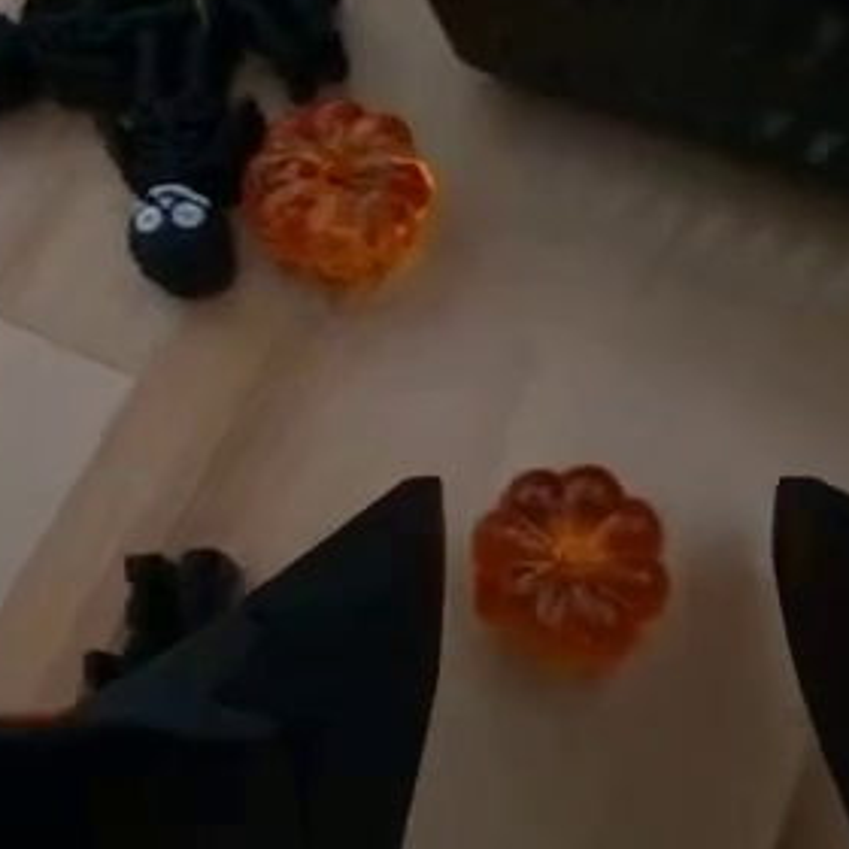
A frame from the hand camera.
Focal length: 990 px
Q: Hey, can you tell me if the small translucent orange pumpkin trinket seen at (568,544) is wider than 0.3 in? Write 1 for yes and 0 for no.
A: 1
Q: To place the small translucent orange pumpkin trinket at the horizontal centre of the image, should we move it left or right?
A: Left.
